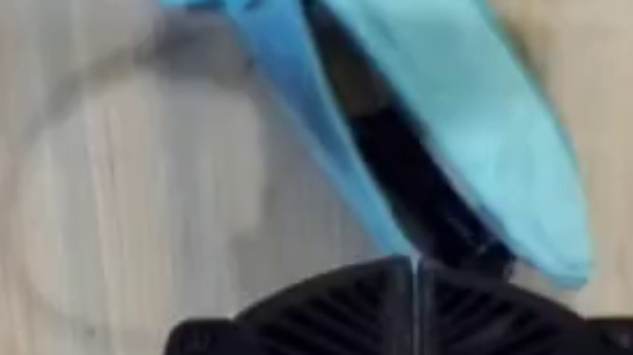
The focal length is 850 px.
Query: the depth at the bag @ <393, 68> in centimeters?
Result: 27.6
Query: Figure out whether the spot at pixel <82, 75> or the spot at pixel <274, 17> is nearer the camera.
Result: spot at pixel <274, 17>
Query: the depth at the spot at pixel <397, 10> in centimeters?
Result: 28.2
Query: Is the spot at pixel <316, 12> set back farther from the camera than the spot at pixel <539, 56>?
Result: no
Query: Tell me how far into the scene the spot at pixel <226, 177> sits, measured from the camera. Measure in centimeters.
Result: 37.6
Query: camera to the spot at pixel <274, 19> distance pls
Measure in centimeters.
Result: 27.4
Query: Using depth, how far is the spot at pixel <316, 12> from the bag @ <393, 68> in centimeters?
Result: 3.0
